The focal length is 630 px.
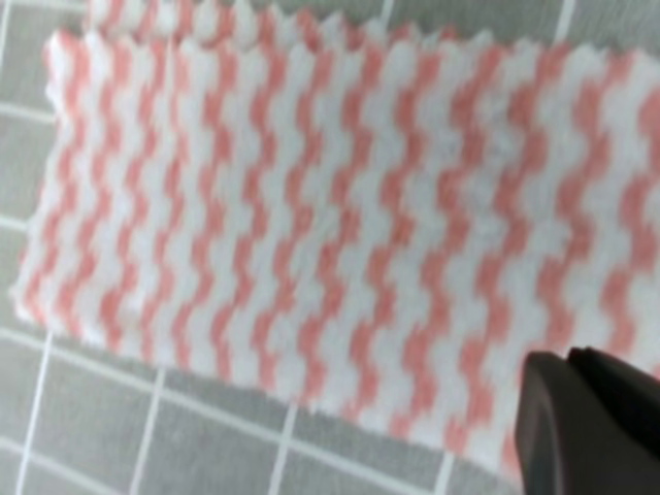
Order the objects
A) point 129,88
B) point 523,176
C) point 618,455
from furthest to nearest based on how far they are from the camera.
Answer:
1. point 129,88
2. point 523,176
3. point 618,455

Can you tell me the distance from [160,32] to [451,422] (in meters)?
0.147

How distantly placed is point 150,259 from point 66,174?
4.5 centimetres

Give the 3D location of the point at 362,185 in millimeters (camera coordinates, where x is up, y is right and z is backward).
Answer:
(23, 12, -177)

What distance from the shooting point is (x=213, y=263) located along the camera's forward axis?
193 mm

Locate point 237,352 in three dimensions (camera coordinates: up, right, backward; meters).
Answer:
(-0.026, -0.025, -0.190)

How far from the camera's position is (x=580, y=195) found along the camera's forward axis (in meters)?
0.157

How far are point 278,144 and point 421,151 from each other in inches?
1.67

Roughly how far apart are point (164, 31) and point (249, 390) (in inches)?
4.53

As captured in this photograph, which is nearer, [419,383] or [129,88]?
[419,383]

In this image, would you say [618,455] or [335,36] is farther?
[335,36]

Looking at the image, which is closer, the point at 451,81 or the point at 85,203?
the point at 451,81

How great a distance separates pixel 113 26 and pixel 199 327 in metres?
0.102

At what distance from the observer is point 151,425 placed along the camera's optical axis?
0.206 m

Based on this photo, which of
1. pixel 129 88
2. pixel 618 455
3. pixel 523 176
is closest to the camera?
pixel 618 455

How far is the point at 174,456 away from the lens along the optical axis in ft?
0.665

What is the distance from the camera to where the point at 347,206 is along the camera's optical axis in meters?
0.179

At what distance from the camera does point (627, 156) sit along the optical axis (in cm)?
15.3

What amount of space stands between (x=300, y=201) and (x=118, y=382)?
8.8cm

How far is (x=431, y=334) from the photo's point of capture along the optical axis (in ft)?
0.562

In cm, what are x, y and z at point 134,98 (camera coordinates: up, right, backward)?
(5.4, -5.9, -20.3)

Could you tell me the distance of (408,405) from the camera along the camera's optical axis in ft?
0.569

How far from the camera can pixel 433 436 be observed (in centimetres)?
17.2
